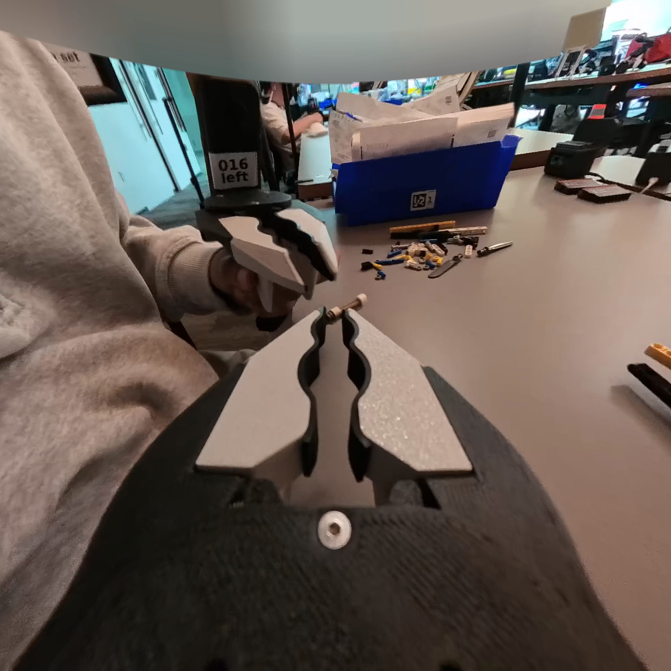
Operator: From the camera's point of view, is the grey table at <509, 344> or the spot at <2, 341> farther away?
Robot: the grey table at <509, 344>
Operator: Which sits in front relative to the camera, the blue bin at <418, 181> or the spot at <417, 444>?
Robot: the spot at <417, 444>
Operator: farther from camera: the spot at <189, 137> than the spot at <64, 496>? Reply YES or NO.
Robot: YES
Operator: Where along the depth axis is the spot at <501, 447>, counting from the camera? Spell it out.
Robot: sixty-nine millimetres
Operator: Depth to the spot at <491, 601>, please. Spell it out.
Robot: forty-two millimetres
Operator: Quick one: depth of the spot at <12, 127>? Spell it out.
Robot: one hundred seventy-three millimetres
